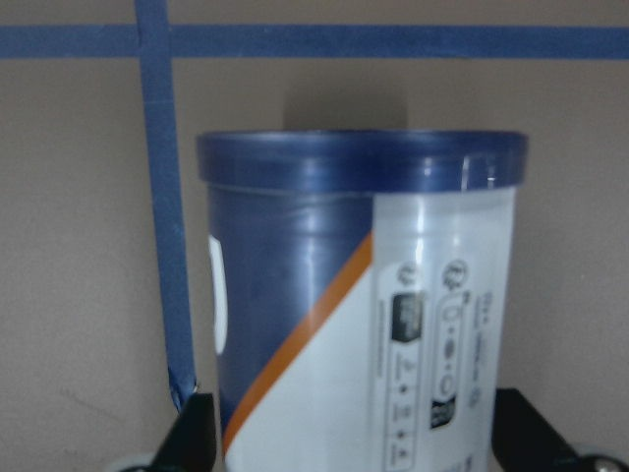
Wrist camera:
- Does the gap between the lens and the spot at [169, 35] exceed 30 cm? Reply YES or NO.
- NO.
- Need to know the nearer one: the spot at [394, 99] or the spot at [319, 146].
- The spot at [319, 146].
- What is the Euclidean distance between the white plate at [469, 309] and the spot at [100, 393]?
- Not in frame.
